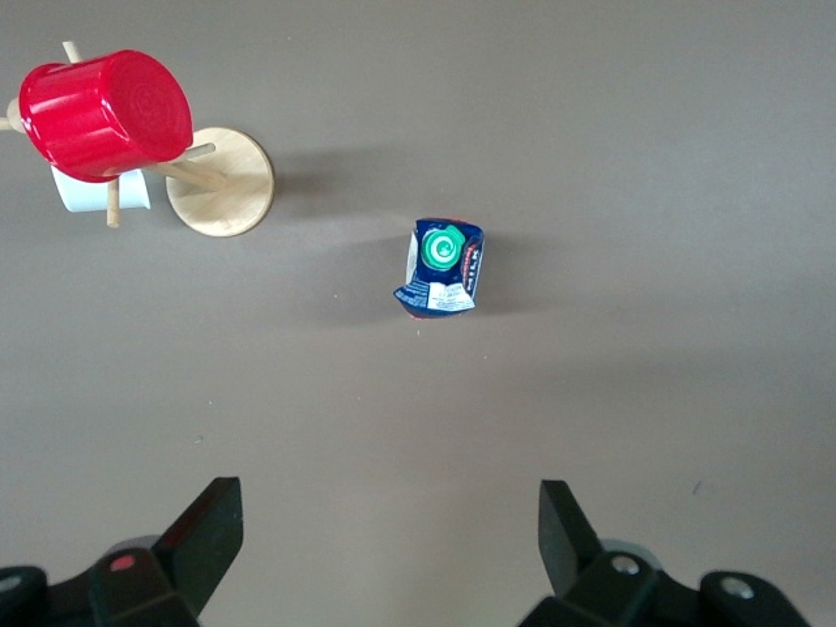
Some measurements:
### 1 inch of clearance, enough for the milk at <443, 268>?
nope

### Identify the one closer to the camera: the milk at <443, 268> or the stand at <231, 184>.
milk

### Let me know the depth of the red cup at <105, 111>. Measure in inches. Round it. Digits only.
11

